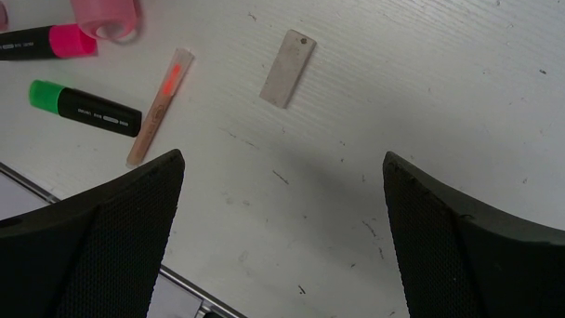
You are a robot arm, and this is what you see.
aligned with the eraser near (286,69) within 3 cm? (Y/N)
N.
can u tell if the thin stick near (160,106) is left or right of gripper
Left.
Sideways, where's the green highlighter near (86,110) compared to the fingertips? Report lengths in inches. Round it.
7 in left.
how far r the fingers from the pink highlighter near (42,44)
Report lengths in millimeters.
~272 mm.
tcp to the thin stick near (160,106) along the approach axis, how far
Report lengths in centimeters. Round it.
~11 cm.
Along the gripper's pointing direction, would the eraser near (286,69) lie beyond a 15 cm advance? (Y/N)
N.
